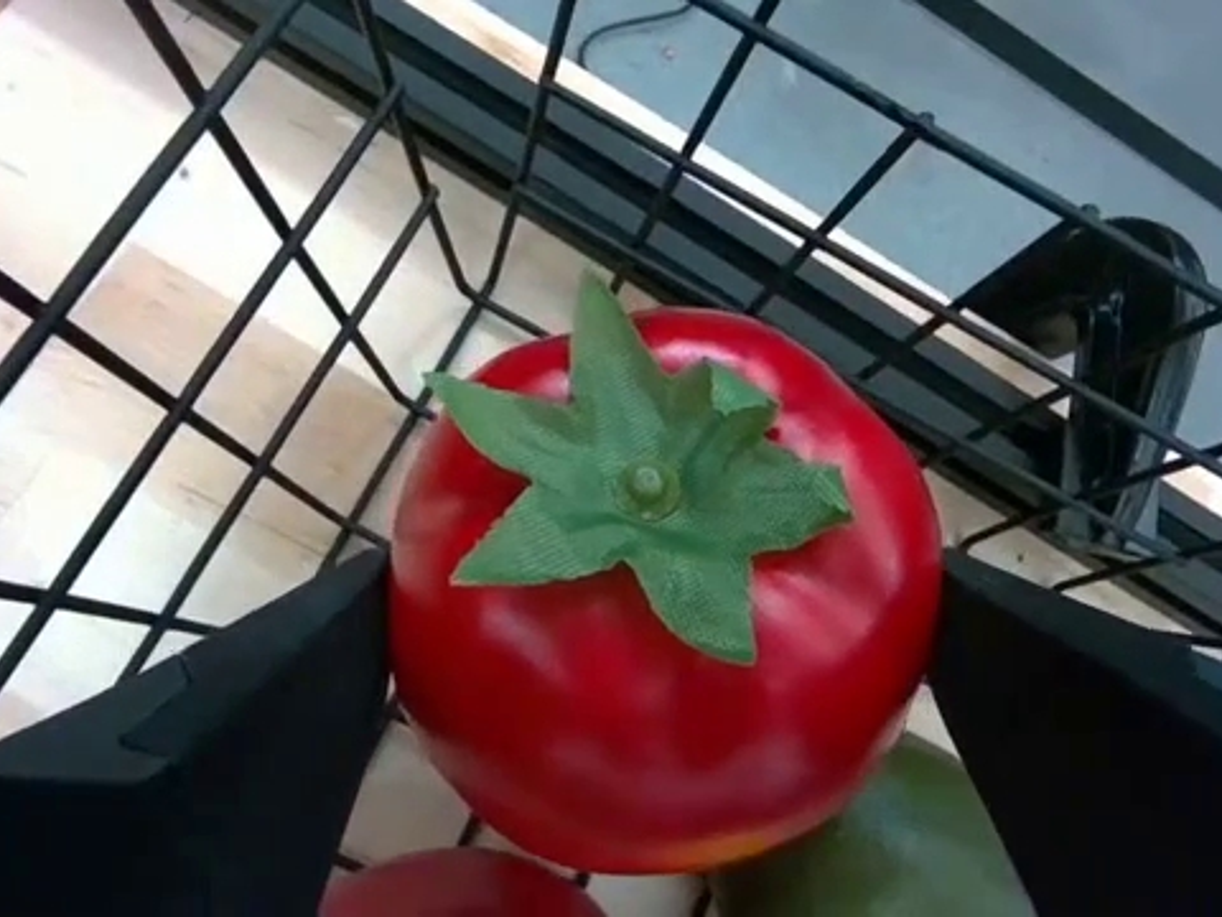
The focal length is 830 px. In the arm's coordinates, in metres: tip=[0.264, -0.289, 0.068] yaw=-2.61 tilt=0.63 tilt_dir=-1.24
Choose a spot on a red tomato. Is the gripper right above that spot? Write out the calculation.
Red tomato: at (663, 587)
Going straight down, the gripper lands at: (673, 593)
Gap right in the picture ≈ -0.008 m
Gap up in the picture ≈ -0.002 m
Picture right, in the arm's axes = (cos(yaw), sin(yaw)) = (cos(-2.61), sin(-2.61)) = (-0.862, -0.507)
Picture up, in the arm's axes = (-sin(yaw), cos(yaw)) = (0.507, -0.862)
Move = gap right · picture right + gap up · picture up = -0.008 · (-0.862, -0.507) + (-0.002) · (0.507, -0.862) = (0.006, 0.006) m
Goal = tip + move = (0.264, -0.289) + (0.006, 0.006) = (0.270, -0.283) m
Length of the move = √(0.006² + 0.006²) = 0.008 m
Lined up (within 0.02 m)? 0.008 < 0.02, so yes
